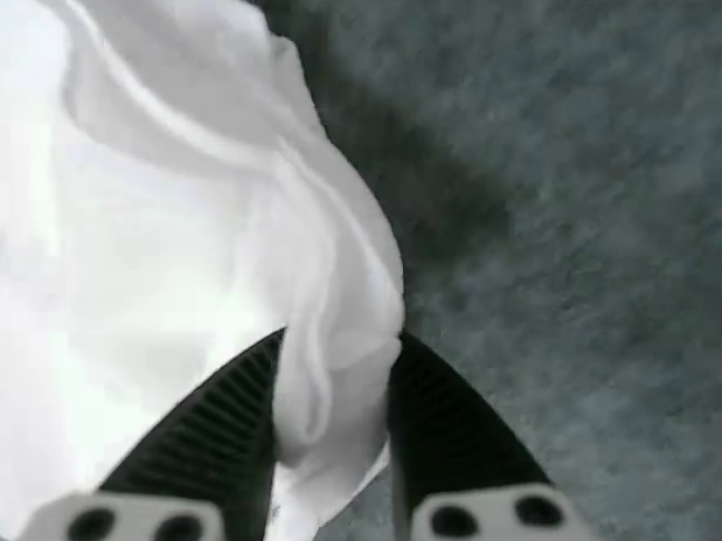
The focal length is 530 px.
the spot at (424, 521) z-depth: 75 mm.
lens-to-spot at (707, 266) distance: 127 mm.
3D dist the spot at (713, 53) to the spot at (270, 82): 95 mm.
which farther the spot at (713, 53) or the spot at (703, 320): The spot at (703, 320).
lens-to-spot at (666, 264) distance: 128 mm.
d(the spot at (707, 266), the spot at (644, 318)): 19 mm.
